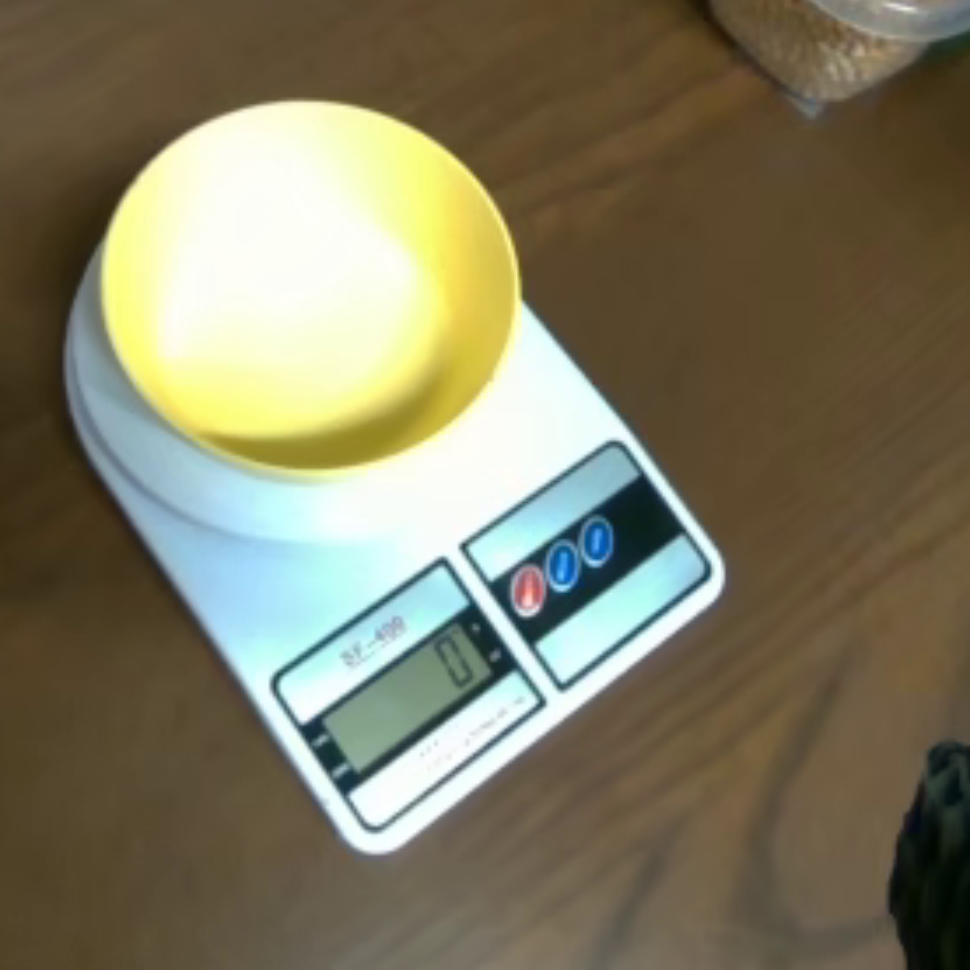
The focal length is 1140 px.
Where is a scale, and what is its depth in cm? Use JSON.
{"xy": [432, 597], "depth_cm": 35.6}
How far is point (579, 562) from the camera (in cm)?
36.8
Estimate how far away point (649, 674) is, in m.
0.374
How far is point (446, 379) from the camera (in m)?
0.357
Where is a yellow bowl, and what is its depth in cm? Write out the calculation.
Position in the image: (309, 253)
Edge pixels: (168, 146), (446, 423)
Apparent size = sqrt((446 - 168)**2 + (423 - 146)**2) = 392 px
Actual size ~ 11.7 cm
Depth = focal length * actual size / apparent size = 1140 * 11.7 / 392 = 34.0 cm
